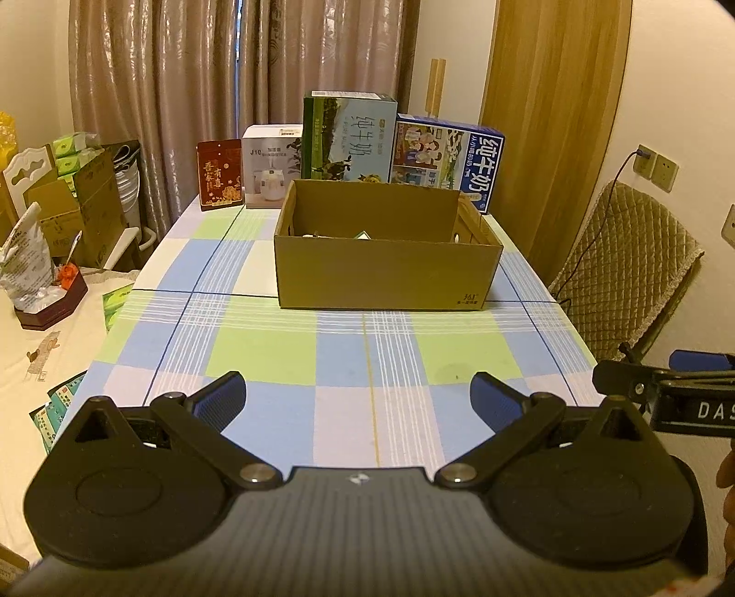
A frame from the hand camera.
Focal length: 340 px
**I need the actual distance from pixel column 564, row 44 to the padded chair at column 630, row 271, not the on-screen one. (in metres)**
0.684 metres

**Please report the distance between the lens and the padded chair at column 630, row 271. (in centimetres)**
75.7 centimetres

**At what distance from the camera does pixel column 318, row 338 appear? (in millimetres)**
491 millimetres

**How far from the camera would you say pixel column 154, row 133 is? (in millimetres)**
1374 millimetres

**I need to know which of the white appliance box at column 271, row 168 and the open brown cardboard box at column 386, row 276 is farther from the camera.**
the white appliance box

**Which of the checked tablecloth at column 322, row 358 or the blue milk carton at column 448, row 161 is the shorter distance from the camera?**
the checked tablecloth

